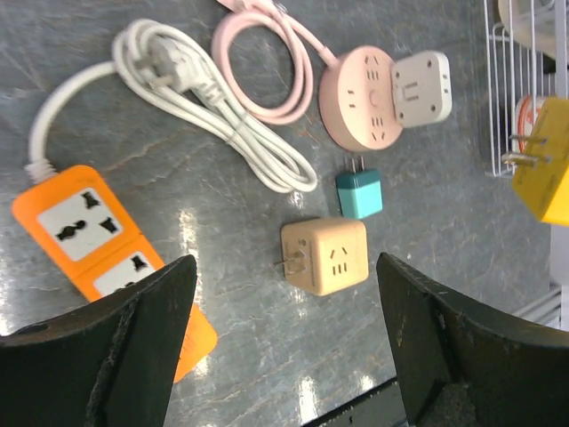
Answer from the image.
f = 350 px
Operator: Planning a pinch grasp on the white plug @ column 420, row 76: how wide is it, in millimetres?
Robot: About 55 mm.
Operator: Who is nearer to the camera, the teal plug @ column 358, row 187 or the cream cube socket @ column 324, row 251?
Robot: The cream cube socket.
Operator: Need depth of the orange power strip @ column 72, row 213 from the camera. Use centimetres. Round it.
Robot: About 20 cm.
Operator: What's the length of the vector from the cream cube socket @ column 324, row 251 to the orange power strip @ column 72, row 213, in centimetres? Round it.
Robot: About 18 cm.
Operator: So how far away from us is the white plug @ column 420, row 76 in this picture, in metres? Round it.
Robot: About 0.32 m.
